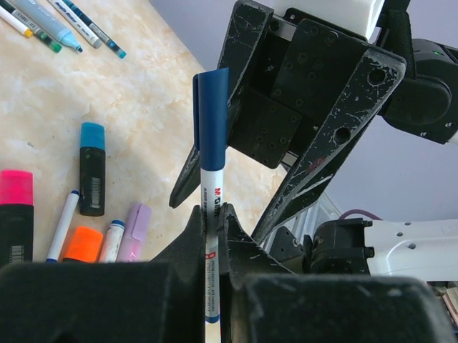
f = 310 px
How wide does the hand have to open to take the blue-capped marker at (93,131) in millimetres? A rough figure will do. approx. 25 millimeters
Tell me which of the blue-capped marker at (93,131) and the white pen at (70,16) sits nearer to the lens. the blue-capped marker
